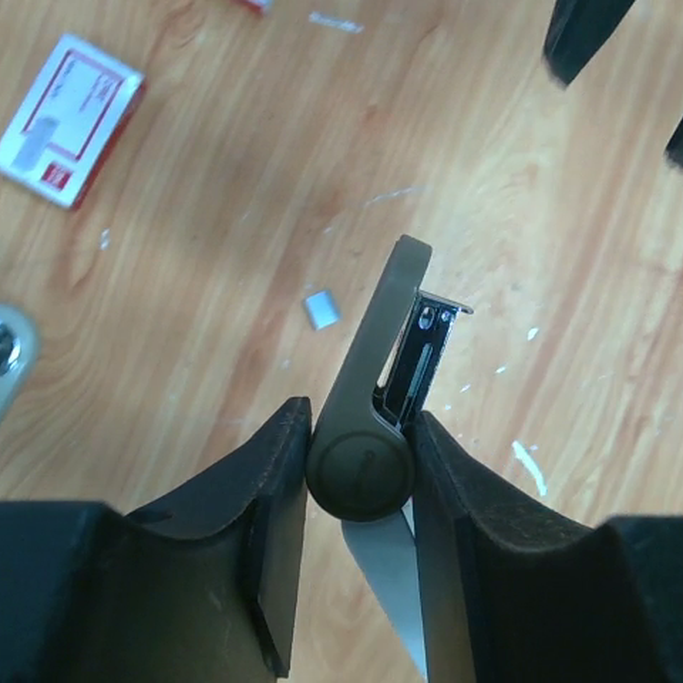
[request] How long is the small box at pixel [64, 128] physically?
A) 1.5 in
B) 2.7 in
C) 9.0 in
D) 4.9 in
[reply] B)
